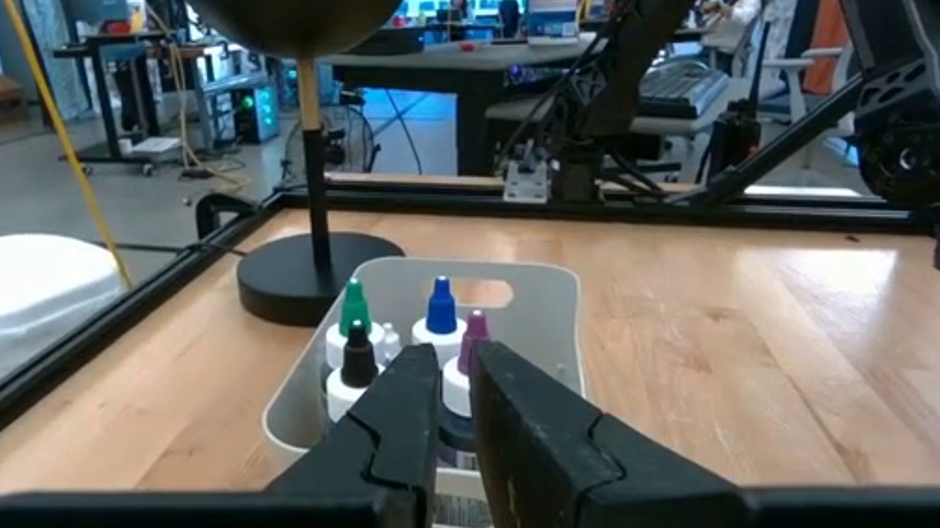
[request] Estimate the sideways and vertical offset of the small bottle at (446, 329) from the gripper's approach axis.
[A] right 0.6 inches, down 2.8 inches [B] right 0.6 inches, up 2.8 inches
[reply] A
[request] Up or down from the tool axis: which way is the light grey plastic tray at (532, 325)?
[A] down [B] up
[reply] A
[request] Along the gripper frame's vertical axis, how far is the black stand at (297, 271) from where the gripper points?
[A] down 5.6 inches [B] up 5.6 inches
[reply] A
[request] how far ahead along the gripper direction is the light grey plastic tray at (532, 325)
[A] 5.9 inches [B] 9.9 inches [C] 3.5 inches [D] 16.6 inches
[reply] B
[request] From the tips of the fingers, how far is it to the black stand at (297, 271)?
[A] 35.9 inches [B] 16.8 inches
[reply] B
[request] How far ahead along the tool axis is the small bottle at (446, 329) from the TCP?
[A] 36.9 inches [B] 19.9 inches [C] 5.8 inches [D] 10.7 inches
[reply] C
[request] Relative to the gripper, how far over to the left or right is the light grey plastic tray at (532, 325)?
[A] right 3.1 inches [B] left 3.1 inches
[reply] A
